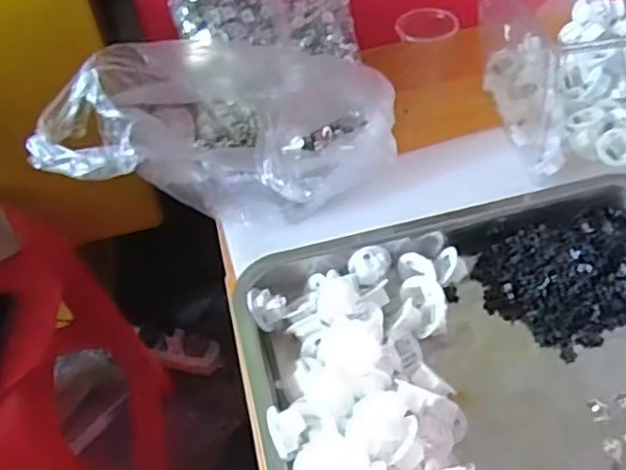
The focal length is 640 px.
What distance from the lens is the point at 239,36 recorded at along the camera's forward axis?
663mm

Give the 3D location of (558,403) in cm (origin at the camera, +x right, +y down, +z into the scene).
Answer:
(17.5, 12.1, 45.5)

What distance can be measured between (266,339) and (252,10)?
367 mm

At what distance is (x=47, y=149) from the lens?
491 millimetres

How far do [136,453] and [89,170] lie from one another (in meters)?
0.560

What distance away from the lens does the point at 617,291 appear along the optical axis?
1.616ft

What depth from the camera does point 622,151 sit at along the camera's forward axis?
1.977 ft

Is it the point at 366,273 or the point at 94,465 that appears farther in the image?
the point at 94,465

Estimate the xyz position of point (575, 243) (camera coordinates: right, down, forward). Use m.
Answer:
(0.211, 0.007, 0.511)

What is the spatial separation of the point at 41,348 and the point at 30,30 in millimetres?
1194

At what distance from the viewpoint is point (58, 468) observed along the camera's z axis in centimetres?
68.0

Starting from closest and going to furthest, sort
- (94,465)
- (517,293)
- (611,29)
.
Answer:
(517,293), (611,29), (94,465)

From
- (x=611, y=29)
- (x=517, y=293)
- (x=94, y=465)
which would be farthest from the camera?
(x=94, y=465)

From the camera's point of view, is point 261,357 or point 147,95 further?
point 147,95

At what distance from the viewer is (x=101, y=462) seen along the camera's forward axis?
1224 millimetres

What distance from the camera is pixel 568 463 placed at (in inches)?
16.85

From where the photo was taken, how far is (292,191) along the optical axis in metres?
0.474

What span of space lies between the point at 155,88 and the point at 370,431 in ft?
1.075

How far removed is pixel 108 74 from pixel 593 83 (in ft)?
1.512

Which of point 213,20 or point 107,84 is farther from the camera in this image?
point 213,20

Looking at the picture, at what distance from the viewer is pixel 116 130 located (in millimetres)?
478

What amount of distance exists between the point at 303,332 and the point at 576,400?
0.202 meters

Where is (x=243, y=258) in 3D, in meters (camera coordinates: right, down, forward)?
(-0.065, 0.022, 0.588)
